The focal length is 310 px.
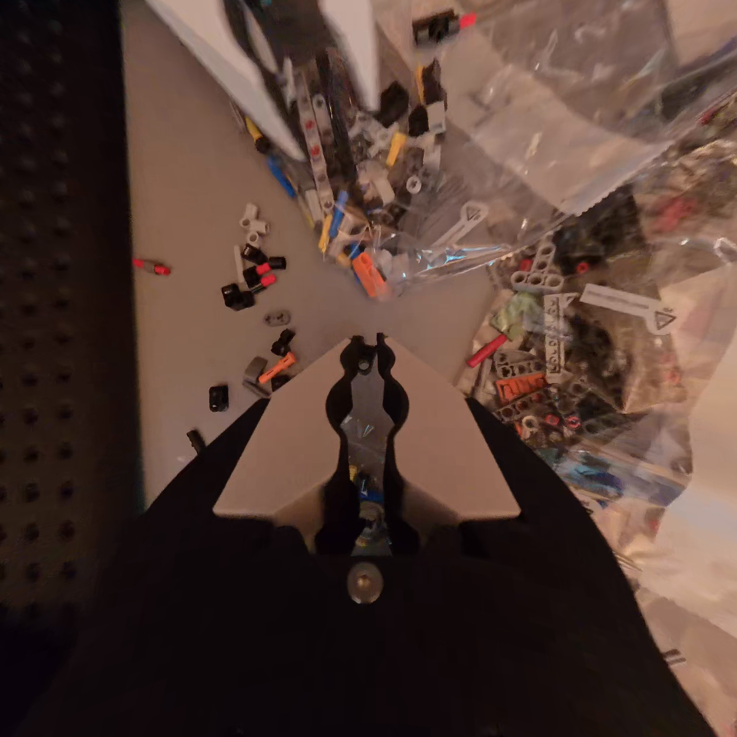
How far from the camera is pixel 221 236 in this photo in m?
0.193

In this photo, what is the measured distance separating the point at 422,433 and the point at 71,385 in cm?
20.5

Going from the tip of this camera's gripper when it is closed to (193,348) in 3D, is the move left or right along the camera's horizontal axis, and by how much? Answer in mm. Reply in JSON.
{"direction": "left", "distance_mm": 108}

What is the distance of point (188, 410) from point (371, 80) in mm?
185

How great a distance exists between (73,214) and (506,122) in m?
0.251

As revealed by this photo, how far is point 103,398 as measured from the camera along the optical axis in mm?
178

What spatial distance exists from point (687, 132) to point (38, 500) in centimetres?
37.5

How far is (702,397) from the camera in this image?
12.8 cm

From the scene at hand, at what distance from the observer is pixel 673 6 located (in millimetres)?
163

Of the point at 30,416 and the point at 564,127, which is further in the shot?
the point at 30,416

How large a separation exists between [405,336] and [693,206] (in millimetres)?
140

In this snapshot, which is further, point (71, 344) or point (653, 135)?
point (71, 344)

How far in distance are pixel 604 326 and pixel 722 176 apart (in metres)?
0.080

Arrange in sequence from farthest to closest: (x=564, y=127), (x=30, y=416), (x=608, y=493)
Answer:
(x=30, y=416) → (x=564, y=127) → (x=608, y=493)

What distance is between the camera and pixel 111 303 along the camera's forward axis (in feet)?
0.610

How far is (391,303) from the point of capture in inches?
6.95

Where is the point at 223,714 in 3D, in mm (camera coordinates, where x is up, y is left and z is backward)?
(-42, 17, -37)

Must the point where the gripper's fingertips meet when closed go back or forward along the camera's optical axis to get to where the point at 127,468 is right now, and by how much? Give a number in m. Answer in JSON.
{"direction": "forward", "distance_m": 0.029}

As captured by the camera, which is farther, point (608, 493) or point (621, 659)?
point (608, 493)

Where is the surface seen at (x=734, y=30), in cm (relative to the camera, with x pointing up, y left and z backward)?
(17.1, -18.6, -15.7)

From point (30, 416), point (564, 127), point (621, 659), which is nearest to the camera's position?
point (621, 659)

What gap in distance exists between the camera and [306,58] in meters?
0.192

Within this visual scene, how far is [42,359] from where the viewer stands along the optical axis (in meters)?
0.178

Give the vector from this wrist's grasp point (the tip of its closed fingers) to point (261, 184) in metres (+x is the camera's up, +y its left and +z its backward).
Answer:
(0.100, 0.067, -0.039)

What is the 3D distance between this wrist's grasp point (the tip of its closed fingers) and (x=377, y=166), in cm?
9.9

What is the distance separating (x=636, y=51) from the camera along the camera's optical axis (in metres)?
0.164

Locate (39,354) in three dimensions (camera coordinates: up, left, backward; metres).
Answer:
(0.008, 0.190, -0.179)
